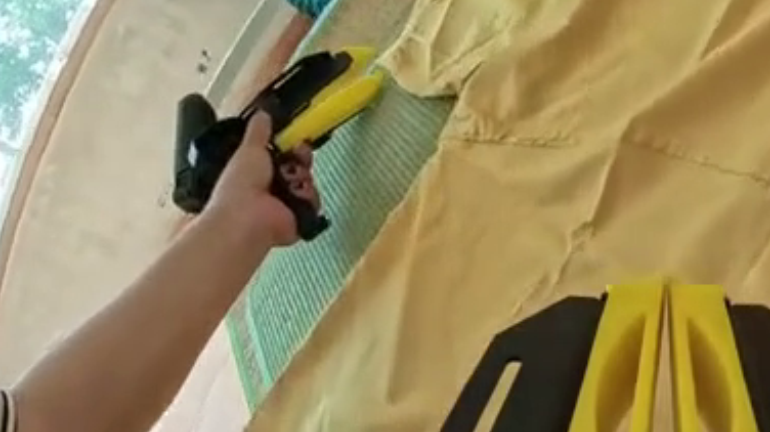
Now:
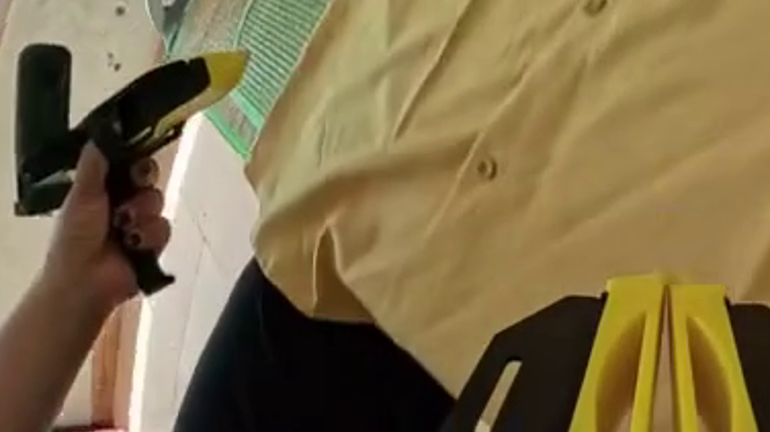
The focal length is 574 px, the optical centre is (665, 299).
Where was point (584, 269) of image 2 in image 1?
out of view
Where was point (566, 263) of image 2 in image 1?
out of view
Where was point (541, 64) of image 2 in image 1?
out of view
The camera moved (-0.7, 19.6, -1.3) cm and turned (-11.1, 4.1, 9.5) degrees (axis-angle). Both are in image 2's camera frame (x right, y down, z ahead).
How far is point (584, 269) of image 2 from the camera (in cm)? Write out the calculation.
In image 1: out of view, so can't triangulate
Depth by eye ≈ 25.2 cm
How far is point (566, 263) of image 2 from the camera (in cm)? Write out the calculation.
In image 1: out of view, so can't triangulate
Depth by eye ≈ 25.5 cm
